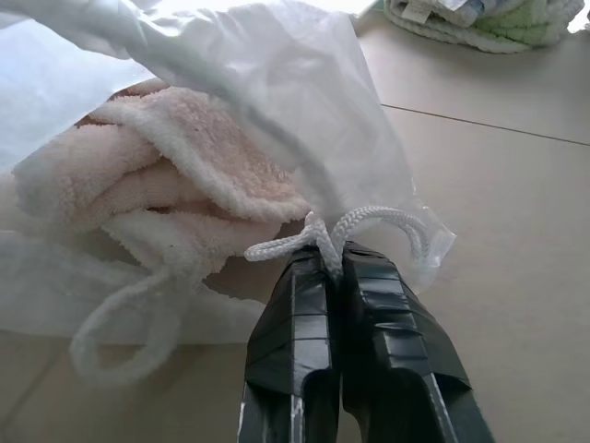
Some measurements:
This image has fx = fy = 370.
Looking through the camera, pixel x=445, y=56 is about 34.8 centimeters away.
Measured from the camera, pixel x=153, y=217 is 12.2 centimeters away.
The depth of pixel x=197, y=181 is 10.8 centimeters.
From where the picture was taken, pixel x=432, y=335 is about 6.1 centimeters away.
The actual distance between pixel x=253, y=341 and pixel x=445, y=56 is close to 37.1 centimeters.
From pixel x=462, y=138 to pixel x=197, y=181 it is 22.6 centimeters.
Given pixel x=462, y=138 and pixel x=277, y=213, the farther one from the lens is pixel x=462, y=138.
Pixel x=253, y=341 appears at a camera distance of 6.4 centimeters.
